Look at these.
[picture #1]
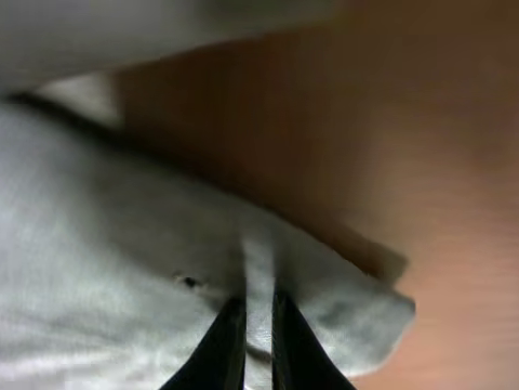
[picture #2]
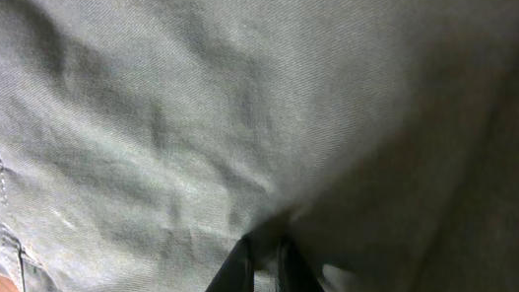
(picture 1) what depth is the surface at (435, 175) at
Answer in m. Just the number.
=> 0.088
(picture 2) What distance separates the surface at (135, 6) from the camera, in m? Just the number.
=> 0.084
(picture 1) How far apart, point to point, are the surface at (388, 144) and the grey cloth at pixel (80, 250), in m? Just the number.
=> 0.080
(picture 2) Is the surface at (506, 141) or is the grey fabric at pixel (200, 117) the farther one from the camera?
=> grey fabric at pixel (200, 117)
